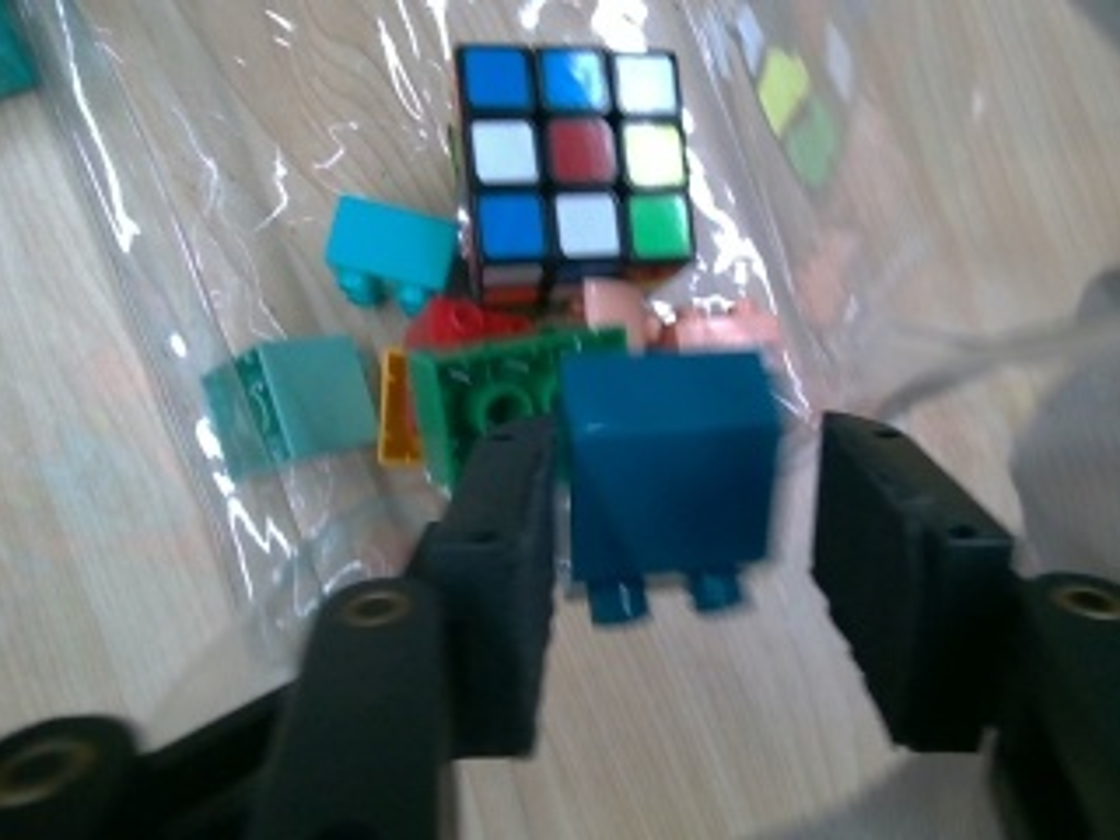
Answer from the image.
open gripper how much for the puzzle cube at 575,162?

54 millimetres.

